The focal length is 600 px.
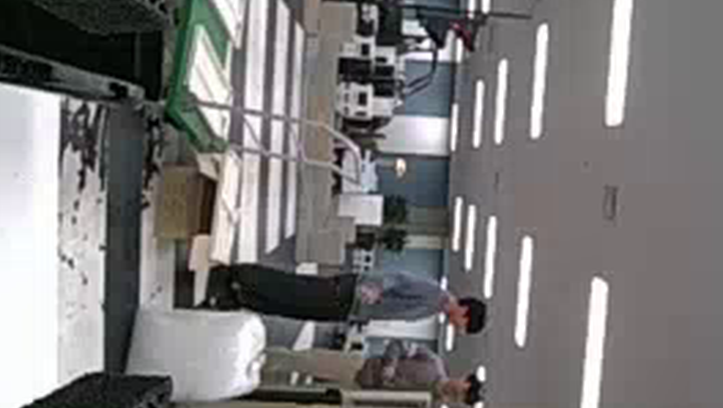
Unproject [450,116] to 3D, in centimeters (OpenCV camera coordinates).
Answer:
(199.2, -194.7, 1309.3)

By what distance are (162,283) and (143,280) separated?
22.5cm

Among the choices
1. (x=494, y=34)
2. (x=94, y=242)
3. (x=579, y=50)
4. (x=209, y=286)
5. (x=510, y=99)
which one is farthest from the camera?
(x=494, y=34)

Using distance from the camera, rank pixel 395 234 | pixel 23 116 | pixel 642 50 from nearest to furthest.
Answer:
pixel 23 116
pixel 642 50
pixel 395 234

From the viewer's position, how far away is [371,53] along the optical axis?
9.529 metres

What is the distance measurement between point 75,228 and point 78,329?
1.206 feet

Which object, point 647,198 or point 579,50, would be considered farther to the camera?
point 579,50

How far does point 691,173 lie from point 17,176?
3417mm

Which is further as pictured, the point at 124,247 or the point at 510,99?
the point at 510,99

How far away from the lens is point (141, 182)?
2.632m

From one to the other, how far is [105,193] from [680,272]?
9.680 feet

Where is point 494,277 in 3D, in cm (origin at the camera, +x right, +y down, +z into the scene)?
(197.9, 109.5, 871.4)

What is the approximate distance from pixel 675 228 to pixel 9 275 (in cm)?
352.9

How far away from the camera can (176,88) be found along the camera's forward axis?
8.024ft

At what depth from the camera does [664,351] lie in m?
3.368

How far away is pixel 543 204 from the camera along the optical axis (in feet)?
20.726

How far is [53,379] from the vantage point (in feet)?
2.037

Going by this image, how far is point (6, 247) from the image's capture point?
1.753 ft

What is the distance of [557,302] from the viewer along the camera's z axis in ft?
18.456

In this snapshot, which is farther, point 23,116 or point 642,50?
point 642,50

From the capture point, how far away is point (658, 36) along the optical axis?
3.727 m

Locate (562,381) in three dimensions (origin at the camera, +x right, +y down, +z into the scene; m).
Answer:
(1.822, 1.609, 5.260)

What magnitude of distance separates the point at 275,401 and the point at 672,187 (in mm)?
2544
